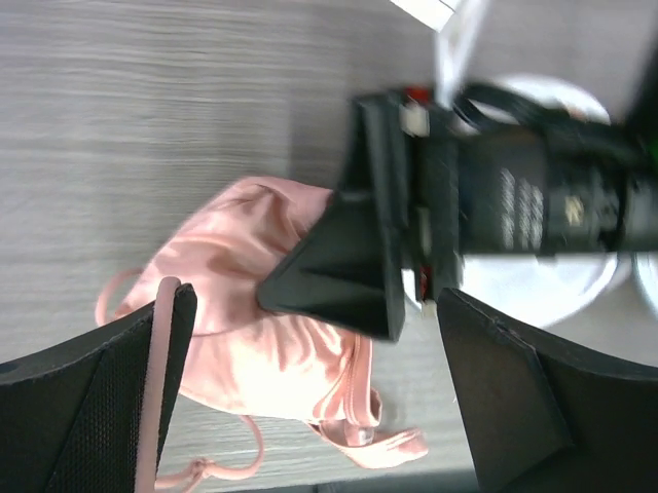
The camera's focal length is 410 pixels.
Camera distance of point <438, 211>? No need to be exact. 153 millimeters
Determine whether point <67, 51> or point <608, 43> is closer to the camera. Point <67, 51>
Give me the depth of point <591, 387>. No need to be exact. 67 millimeters
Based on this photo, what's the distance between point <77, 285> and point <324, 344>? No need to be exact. 154 millimeters
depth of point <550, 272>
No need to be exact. 273 millimeters
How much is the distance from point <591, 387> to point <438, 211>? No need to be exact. 94 millimeters
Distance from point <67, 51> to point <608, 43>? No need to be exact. 357 millimeters
